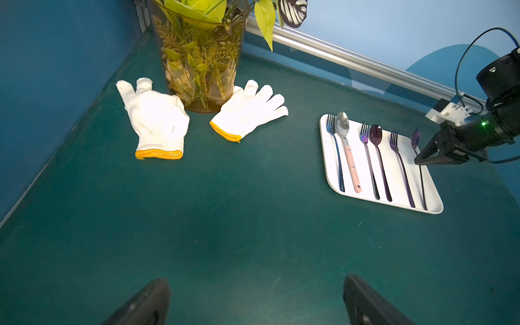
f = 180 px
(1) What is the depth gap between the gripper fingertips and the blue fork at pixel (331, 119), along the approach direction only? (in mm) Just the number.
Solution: 400
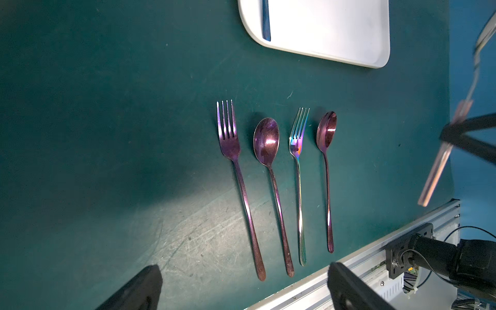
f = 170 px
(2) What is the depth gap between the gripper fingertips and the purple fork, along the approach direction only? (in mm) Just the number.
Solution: 129
